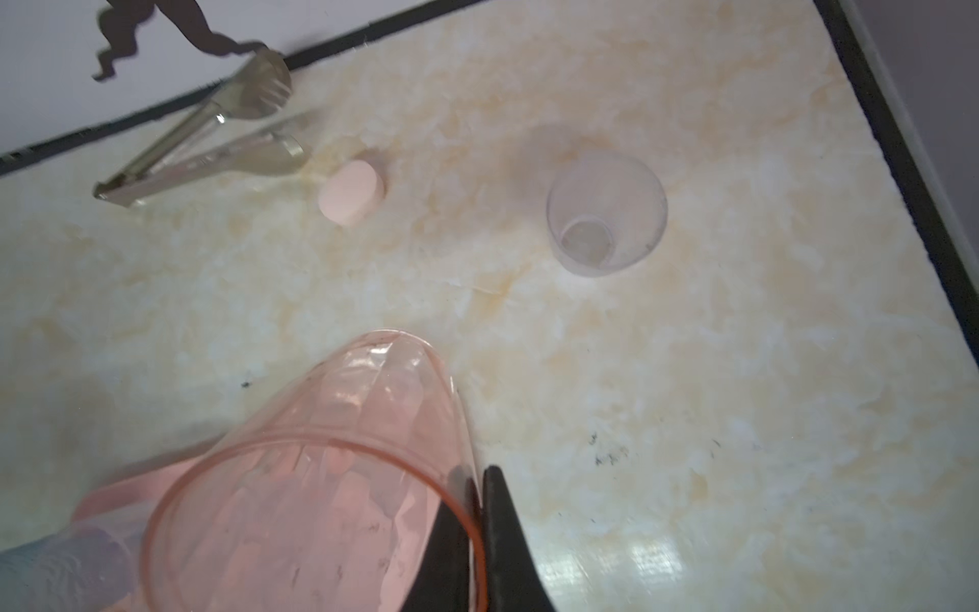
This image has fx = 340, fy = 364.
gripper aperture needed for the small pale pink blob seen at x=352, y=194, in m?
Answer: 0.059 m
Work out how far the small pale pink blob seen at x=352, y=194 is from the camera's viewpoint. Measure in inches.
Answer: 12.0 in
